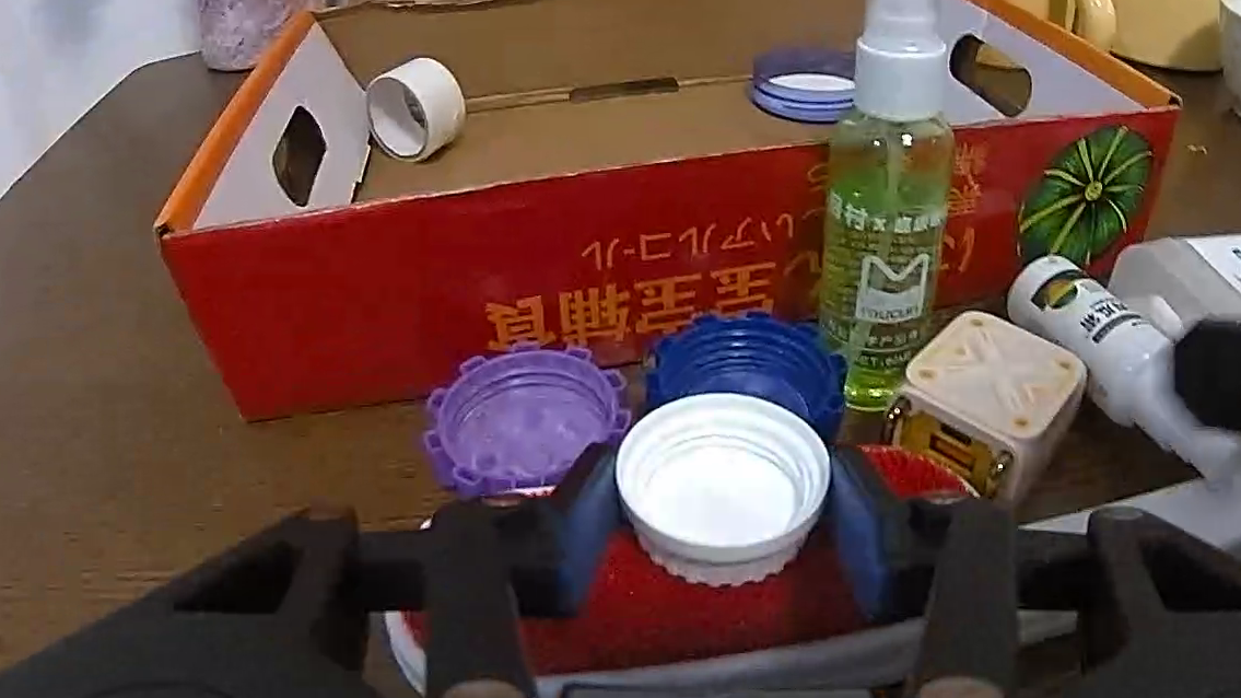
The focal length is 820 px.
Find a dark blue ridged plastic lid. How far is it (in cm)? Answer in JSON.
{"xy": [744, 371], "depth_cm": 21.9}
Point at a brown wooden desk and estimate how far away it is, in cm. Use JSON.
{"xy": [53, 409], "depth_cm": 22.2}
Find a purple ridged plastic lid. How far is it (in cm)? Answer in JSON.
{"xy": [525, 417], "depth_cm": 20.3}
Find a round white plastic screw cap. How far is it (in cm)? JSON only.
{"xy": [725, 488], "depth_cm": 14.0}
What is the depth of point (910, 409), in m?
0.196
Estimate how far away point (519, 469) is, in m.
0.189
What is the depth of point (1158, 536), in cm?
8.5
